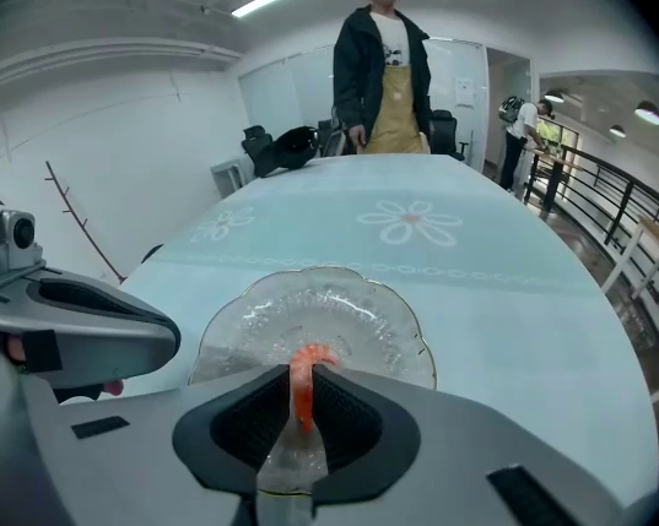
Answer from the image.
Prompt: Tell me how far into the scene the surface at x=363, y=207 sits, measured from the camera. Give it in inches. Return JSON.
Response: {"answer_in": 12.6}

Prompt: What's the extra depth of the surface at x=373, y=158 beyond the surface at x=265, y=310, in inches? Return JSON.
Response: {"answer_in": 20.5}

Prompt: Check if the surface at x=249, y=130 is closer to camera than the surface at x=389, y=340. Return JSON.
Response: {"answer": false}

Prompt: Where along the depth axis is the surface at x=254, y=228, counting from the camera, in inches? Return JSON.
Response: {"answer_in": 12.5}

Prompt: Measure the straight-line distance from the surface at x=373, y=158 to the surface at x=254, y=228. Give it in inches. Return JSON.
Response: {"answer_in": 22.6}

